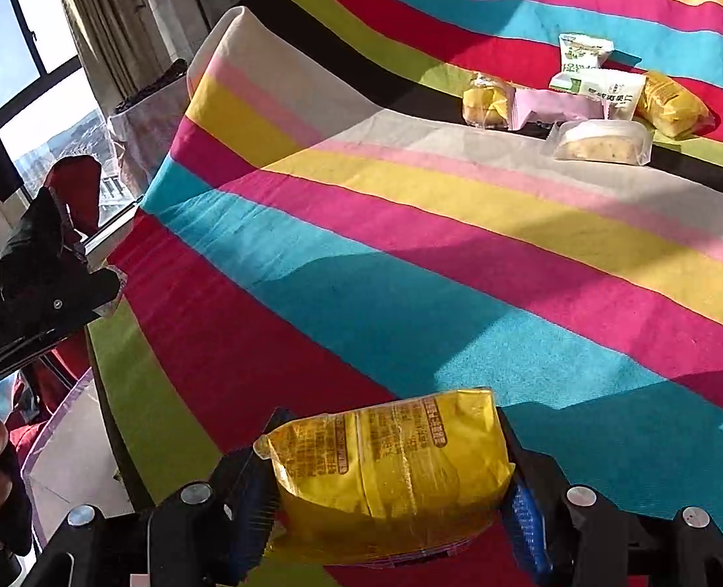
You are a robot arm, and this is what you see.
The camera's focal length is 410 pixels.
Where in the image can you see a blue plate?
not visible
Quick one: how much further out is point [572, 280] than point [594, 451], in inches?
2.2
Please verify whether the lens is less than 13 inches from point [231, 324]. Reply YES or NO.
YES
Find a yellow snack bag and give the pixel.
[393, 471]
